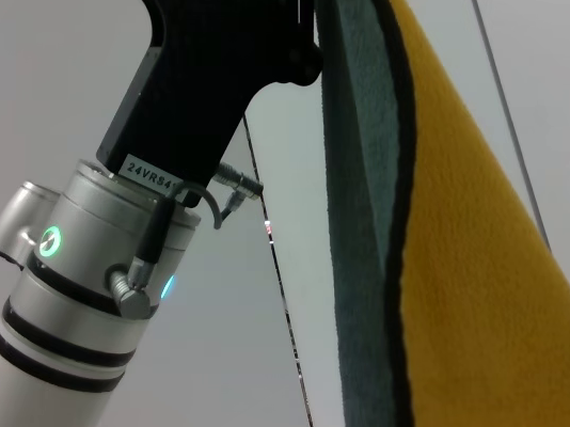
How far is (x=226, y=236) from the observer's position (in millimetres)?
829

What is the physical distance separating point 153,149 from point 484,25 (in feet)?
1.271

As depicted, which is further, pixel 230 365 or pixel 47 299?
pixel 230 365

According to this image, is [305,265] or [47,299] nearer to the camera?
[47,299]

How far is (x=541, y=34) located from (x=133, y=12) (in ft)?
1.766

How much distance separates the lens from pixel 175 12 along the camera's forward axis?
25.1 cm

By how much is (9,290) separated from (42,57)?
28.0 centimetres

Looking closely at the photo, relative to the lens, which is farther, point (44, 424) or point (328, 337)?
point (328, 337)

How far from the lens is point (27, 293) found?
26.5 centimetres

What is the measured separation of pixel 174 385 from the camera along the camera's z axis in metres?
0.750

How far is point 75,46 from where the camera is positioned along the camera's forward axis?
0.801 meters

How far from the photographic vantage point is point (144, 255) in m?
0.251

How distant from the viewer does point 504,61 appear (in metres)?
0.537

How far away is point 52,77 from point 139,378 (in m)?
0.367

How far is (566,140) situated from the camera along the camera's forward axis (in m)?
0.517

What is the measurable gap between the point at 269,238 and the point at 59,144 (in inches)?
11.12

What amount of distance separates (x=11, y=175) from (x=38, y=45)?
6.53 inches

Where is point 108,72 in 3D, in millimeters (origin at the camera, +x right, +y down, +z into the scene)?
(-219, -175, 813)

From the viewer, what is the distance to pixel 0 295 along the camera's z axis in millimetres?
689

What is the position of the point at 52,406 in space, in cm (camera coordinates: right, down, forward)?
(-9.4, 7.8, 26.6)

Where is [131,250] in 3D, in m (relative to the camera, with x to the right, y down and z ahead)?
(-0.062, 0.015, 0.261)
